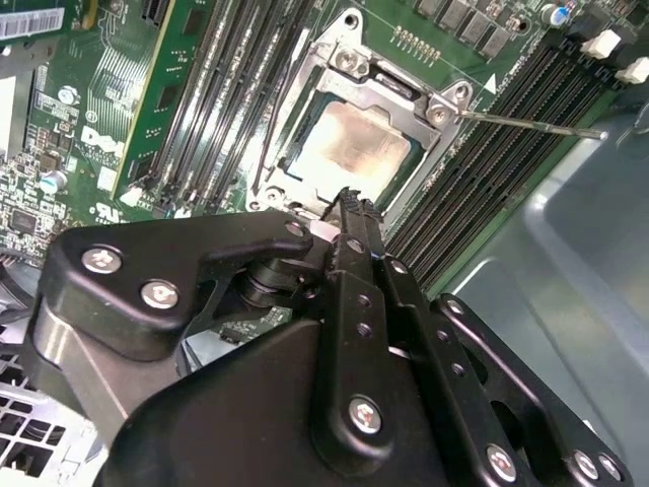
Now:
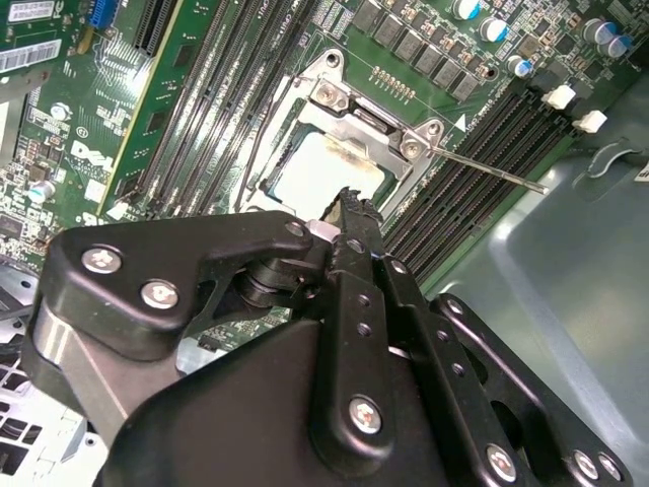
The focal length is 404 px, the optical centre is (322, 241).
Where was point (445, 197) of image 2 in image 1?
[475, 167]
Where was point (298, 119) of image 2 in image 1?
[317, 88]
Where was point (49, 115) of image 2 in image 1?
[56, 100]
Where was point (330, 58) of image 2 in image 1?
[348, 20]
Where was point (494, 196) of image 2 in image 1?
[529, 163]
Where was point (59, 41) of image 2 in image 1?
[62, 9]
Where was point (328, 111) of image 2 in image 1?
[348, 77]
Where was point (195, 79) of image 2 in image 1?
[206, 51]
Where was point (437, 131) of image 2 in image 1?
[465, 94]
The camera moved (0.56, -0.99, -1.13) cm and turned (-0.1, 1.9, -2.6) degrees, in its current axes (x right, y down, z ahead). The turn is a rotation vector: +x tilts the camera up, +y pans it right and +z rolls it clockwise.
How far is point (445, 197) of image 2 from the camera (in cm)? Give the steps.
Match in image 1: (475, 167)
Lens distortion: small
With the camera's turn undone = (475, 167) rotated by (0.1, -1.9, 2.6) degrees = (463, 174)
Shift in y = 174 − 197 = -23 px
Pixels from centre = 174 − 241 = -67 px
Depth = (focal length × move down − pixels from centre × move ahead) / shift = (404 × (-0.99) − (-67) × (-1.13)) / (-23) = (-399.96 − 75.71) / (-23) = -475.67 / (-23) = 20.7 cm
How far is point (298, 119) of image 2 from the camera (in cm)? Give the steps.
Match in image 1: (317, 88)
Lens distortion: small
With the camera's turn undone = (317, 88) rotated by (0.1, -1.9, 2.6) degrees = (311, 87)
Shift in y = 87 − 119 = -32 px
Pixels from centre = 87 − 241 = -154 px
Depth = (focal length × move down − pixels from centre × move ahead) / shift = (404 × (-0.99) − (-154) × (-1.13)) / (-32) = (-399.96 − 174.02) / (-32) = -573.98 / (-32) = 17.9 cm
